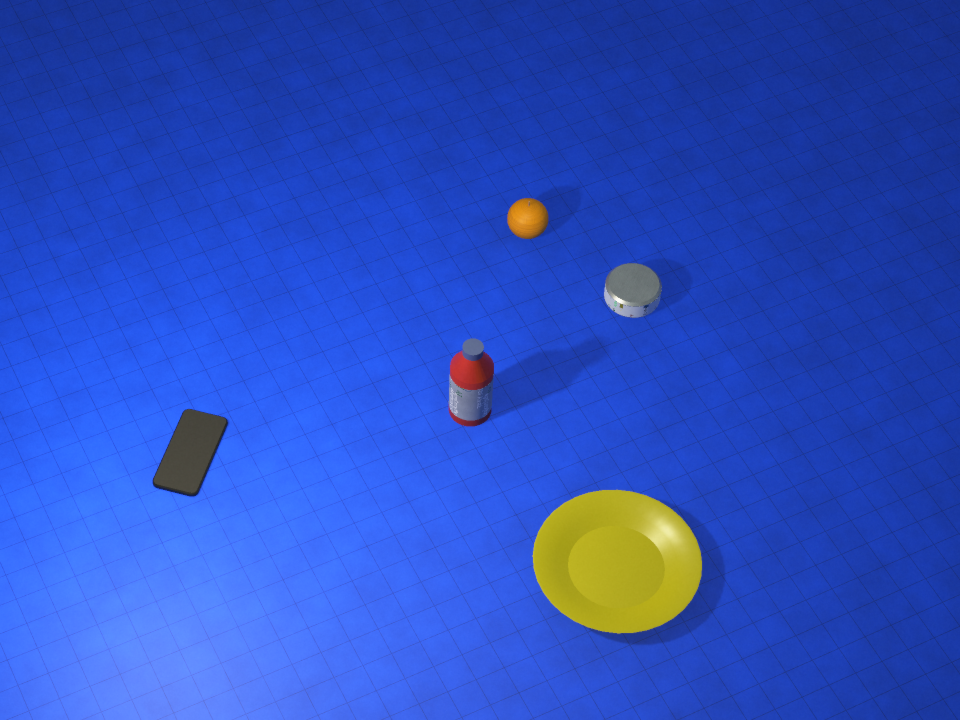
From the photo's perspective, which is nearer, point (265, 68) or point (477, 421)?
point (477, 421)

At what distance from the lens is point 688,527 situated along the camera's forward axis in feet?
10.149

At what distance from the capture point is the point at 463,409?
3183mm

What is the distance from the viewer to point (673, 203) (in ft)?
11.451

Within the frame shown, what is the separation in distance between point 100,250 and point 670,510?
96.8 centimetres

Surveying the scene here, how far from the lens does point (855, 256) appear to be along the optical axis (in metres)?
3.436

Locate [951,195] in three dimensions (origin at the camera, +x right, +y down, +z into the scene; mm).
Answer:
(746, -260, 3520)

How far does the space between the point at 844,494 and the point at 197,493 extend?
3.003 feet

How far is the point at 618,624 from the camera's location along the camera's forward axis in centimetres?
300.0

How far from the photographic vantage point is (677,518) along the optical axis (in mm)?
3103

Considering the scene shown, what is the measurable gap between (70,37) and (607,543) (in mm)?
1296

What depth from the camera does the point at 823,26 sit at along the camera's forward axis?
147.48 inches

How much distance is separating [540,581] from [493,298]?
51.7 cm

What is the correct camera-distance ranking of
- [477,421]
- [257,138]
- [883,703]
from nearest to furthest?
[883,703] → [477,421] → [257,138]

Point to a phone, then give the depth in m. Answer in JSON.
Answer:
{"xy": [190, 452], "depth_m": 3.159}

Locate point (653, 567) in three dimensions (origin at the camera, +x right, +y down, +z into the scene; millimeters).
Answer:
(240, 287, 3072)

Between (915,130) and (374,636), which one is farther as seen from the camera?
(915,130)

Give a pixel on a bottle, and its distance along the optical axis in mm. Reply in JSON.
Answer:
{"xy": [471, 384], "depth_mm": 3133}

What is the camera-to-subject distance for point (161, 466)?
123.71 inches
